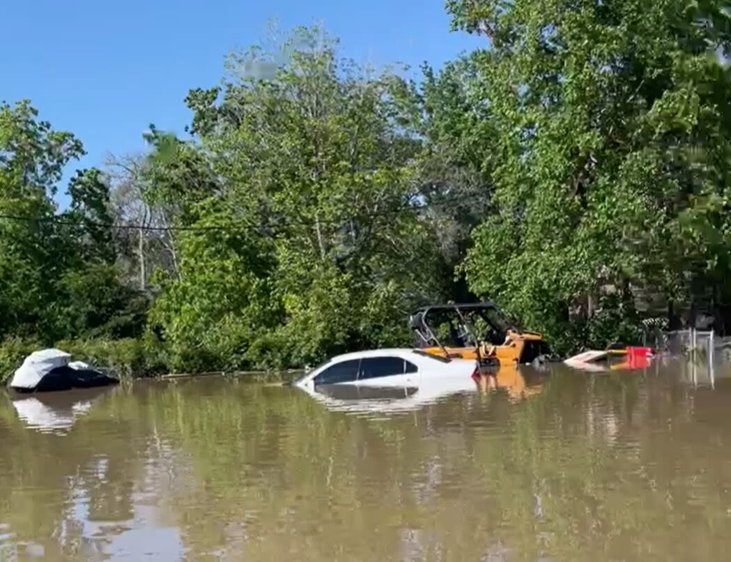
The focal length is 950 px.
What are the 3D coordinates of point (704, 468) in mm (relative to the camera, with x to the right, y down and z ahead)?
(3955, 2188, 11078)

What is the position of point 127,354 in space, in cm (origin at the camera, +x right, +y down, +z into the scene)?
(-854, 264, 3416)

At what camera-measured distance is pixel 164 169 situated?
4825 cm

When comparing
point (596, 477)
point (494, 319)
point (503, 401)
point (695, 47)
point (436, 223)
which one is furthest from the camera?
point (436, 223)

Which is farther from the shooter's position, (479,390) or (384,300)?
(384,300)

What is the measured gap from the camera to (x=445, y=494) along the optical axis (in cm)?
1044

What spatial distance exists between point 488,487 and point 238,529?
2.95 meters

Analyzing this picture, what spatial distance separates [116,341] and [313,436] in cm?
2241

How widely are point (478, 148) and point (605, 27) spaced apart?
417 inches

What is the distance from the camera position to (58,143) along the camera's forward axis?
46562 mm

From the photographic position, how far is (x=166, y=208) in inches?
2143

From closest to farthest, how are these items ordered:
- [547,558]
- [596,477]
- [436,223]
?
1. [547,558]
2. [596,477]
3. [436,223]

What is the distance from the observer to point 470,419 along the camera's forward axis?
54.7 feet

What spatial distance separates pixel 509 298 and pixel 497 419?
1727cm

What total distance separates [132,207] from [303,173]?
29.8m

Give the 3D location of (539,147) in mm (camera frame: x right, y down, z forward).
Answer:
(5624, -4308, 30688)

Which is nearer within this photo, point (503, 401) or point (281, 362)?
point (503, 401)

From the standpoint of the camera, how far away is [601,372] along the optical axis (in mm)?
26203

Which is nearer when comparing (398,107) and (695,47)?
(695,47)

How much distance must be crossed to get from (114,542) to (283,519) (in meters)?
1.66

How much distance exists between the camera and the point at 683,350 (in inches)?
1222

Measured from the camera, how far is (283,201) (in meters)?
38.0

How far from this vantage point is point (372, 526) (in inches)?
360
